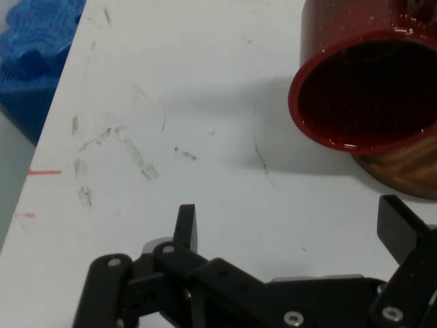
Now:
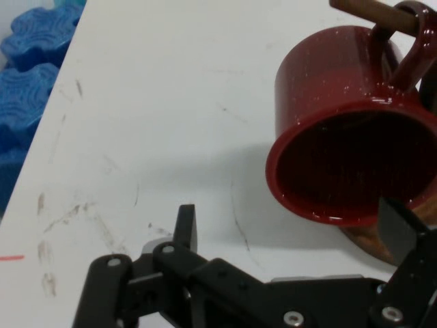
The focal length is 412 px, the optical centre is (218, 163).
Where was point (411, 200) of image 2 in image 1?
[422, 130]
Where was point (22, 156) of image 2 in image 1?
[52, 82]
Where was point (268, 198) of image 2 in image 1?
[287, 128]
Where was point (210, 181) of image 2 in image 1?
[233, 110]
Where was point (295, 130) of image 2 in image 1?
[319, 57]
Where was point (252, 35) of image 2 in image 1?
out of view
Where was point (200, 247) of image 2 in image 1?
[222, 169]
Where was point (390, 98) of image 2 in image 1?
[411, 29]
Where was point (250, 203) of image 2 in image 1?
[270, 132]
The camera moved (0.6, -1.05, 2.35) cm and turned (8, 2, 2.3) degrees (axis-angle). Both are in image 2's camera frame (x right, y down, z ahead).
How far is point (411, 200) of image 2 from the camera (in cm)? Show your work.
Match in image 1: (422, 130)
Lens distortion: small
With the camera's turn undone = (422, 130) rotated by (-8, -2, -2.3) degrees = (404, 180)
Parallax in y = 180 − 200 = -20 px
Pixels from centre = 180 − 163 = 17 px
Depth = (focal length × move down − pixels from centre × move ahead) / parallax = (412 × (-1.05) − 17 × 2.35) / (-20) = (-432.6 − 39.95) / (-20) = -472.55 / (-20) = 23.6 cm
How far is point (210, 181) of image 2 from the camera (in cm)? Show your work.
Match in image 1: (233, 110)
Lens distortion: small
With the camera's turn undone = (233, 110) rotated by (-8, -2, -2.3) degrees = (218, 168)
Parallax in y = 168 − 181 = -13 px
Pixels from centre = 168 − 163 = 5 px
Depth = (focal length × move down − pixels from centre × move ahead) / parallax = (412 × (-1.05) − 5 × 2.35) / (-13) = (-432.6 − 11.75) / (-13) = -444.35 / (-13) = 34.2 cm
